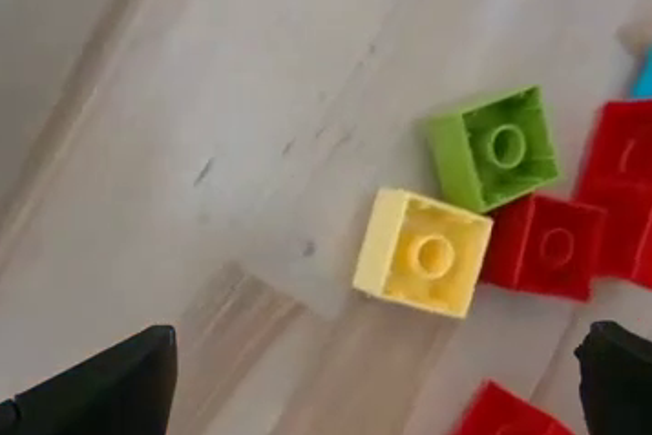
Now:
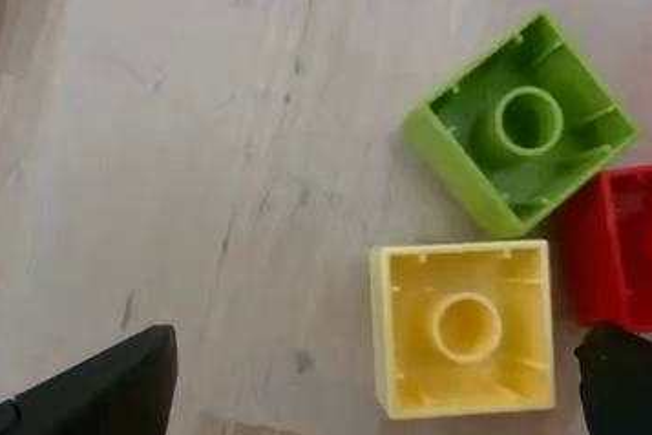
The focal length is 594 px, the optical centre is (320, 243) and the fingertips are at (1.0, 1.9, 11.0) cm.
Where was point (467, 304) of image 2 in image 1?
[438, 243]
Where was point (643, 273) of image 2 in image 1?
[530, 257]
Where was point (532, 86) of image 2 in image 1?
[516, 126]
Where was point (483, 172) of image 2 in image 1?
[473, 166]
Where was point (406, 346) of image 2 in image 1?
[395, 256]
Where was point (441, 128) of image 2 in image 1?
[463, 132]
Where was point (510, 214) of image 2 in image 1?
[479, 198]
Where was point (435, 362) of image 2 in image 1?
[406, 272]
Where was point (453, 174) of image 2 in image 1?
[449, 160]
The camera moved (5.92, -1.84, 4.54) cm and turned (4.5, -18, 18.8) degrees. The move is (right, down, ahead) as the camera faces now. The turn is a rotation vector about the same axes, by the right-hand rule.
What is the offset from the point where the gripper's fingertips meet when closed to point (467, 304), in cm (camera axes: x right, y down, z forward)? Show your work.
Same point in image 1: (438, 243)
Lens distortion: small
Corrected for the turn = (438, 243) rotated by (-4.5, 18, -18.8) degrees = (650, 216)
Disparity in x = 650 - 467 = 183 px
Pixels from centre = 650 - 320 = 330 px
Depth = (focal length × move right - pixels from centre × move ahead) / disparity = (594 × 5.92 - 330 × 4.54) / 183 = (3516.48 - 1498.2) / 183 = 2018.28 / 183 = 11.0 cm
Right of the camera = (x - centre x) × depth / focal length = (467 - 320) × 11.0 / 594 = 2.7 cm
Down from the camera = (y - centre y) × depth / focal length = (304 - 243) × 11.0 / 594 = 1.1 cm
Offset = (right, down, depth) - fingertips = (2.7, 1.1, 11.0) - (1.0, 1.9, 11.0) = (1.7, -0.8, 0.0) cm
Would closing now pinch that exact spot? yes
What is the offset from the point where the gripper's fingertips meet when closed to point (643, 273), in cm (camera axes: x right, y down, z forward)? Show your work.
Same point in image 1: (530, 257)
Lens distortion: small
Corrected for the turn = (530, 257) rotated by (-4.5, 18, -18.8) degrees = (772, 194)
Disparity in x = 772 - 643 = 129 px
Pixels from centre = 772 - 320 = 452 px
Depth = (focal length × move right - pixels from centre × move ahead) / disparity = (594 × 5.92 - 452 × 4.54) / 129 = (3516.48 - 2052.08) / 129 = 1464.4 / 129 = 11.4 cm
Right of the camera = (x - centre x) × depth / focal length = (643 - 320) × 11.4 / 594 = 6.2 cm
Down from the camera = (y - centre y) × depth / focal length = (273 - 243) × 11.4 / 594 = 0.6 cm
Offset = (right, down, depth) - fingertips = (6.2, 0.6, 11.4) - (1.0, 1.9, 11.0) = (5.2, -1.3, 0.4) cm
Would closing now pinch that exact spot? no
